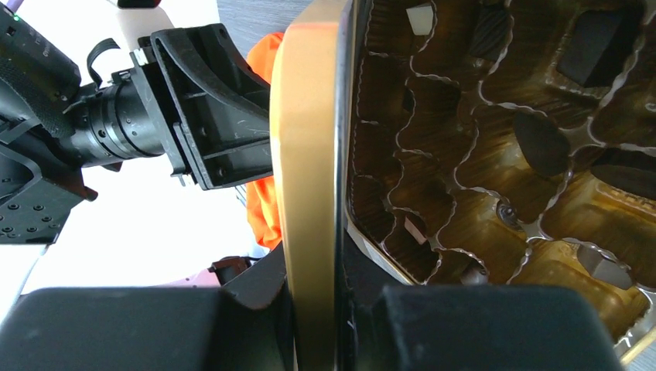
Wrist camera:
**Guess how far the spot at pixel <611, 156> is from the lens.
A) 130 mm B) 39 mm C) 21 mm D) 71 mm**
A

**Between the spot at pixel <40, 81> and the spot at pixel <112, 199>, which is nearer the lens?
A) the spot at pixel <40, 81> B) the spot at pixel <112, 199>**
A

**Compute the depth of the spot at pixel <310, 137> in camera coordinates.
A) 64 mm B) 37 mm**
A

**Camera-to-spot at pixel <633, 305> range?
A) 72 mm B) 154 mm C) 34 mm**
B

